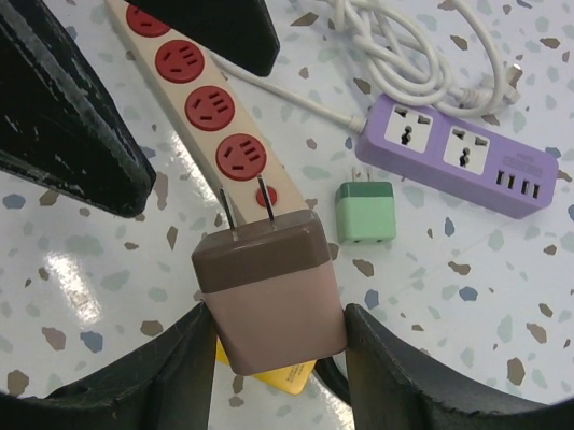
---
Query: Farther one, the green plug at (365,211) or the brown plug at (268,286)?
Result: the green plug
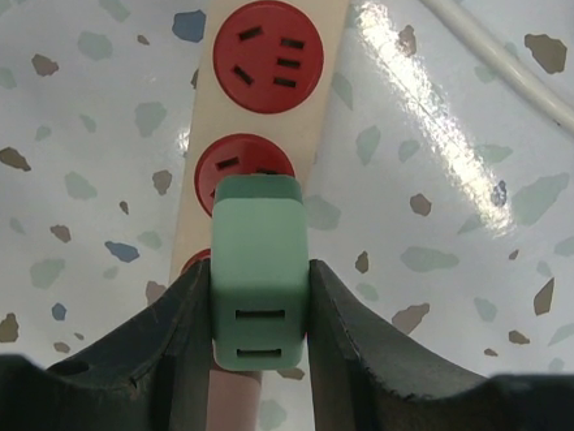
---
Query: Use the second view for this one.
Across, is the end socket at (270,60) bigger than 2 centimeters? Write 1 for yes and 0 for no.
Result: 1
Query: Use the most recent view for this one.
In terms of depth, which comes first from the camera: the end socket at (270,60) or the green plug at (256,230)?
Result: the green plug
